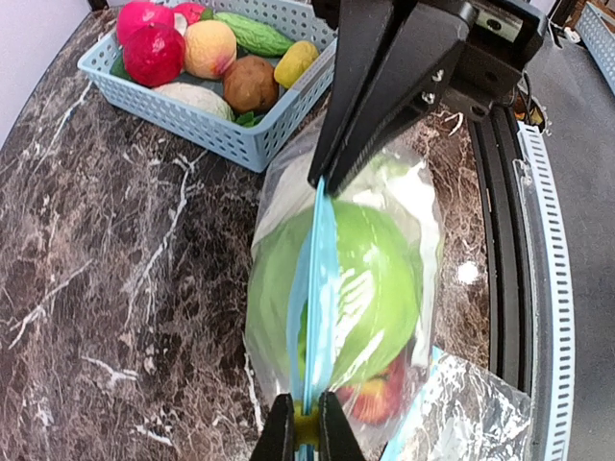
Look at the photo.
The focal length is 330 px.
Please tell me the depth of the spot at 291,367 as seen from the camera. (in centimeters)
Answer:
9.7 cm.
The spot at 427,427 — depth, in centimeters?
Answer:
25.1 cm.
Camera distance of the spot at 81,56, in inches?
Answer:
17.4 in.
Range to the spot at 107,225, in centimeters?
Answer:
32.6 cm.
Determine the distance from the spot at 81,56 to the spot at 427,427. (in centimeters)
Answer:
73.5 cm.
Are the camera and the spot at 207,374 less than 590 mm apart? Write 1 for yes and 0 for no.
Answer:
1
